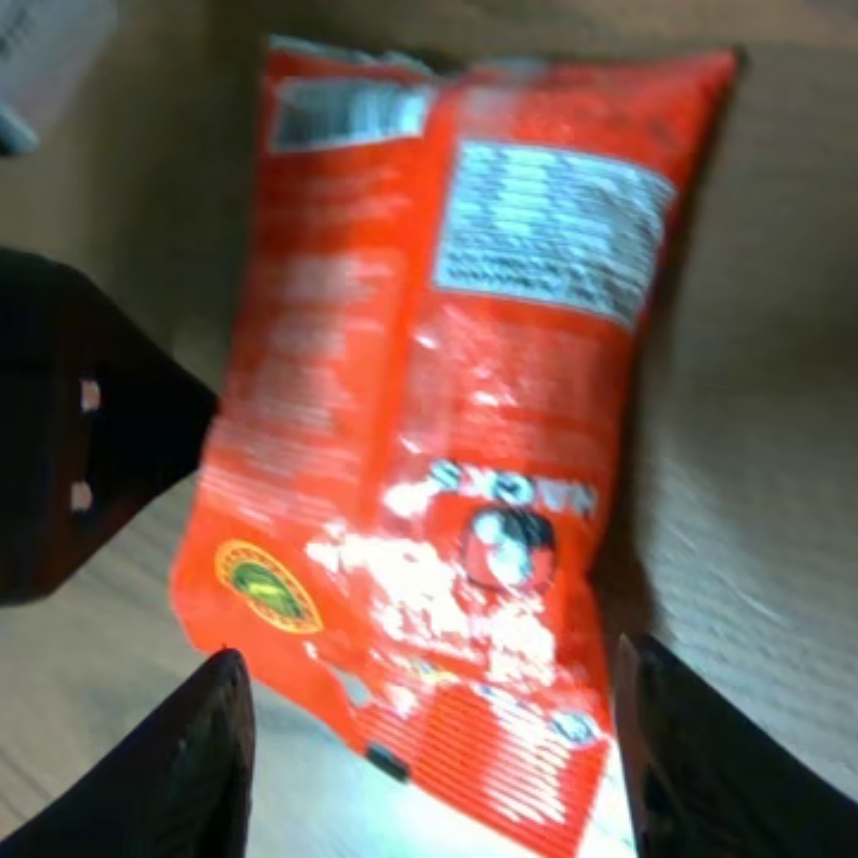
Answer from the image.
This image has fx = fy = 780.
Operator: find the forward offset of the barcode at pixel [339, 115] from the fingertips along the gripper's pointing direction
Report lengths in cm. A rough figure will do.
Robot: It's 11 centimeters.
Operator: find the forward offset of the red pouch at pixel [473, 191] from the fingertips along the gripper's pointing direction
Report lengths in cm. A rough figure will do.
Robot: It's 8 centimeters.
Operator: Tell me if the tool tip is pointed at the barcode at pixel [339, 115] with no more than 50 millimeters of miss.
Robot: no
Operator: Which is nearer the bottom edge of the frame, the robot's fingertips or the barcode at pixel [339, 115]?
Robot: The robot's fingertips are nearer the bottom of the frame than the barcode at pixel [339, 115].
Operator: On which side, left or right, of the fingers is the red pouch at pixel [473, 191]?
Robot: right
